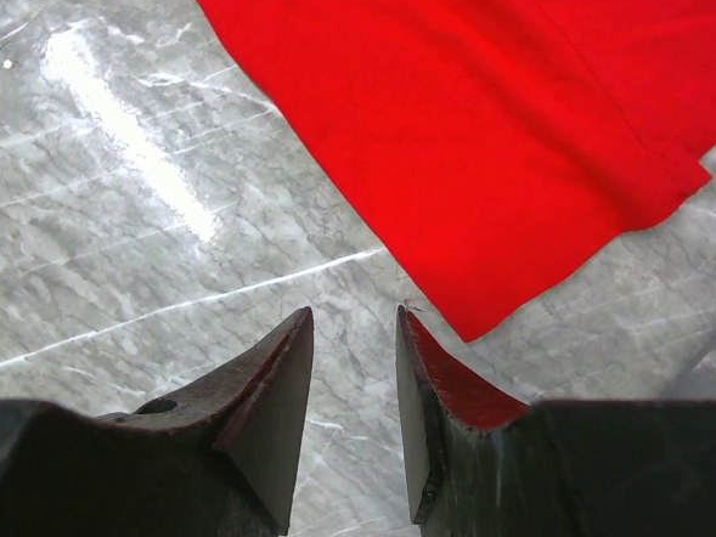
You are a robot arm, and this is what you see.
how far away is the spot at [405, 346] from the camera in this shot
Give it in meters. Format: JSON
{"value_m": 0.123}

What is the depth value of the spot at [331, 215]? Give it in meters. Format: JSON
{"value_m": 0.237}

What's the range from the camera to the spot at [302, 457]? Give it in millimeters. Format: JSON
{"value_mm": 256}

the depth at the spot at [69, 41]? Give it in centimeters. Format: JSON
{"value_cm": 23.2}

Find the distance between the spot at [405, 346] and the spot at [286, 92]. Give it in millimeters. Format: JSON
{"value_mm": 152}

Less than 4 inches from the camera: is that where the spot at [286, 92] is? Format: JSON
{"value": false}

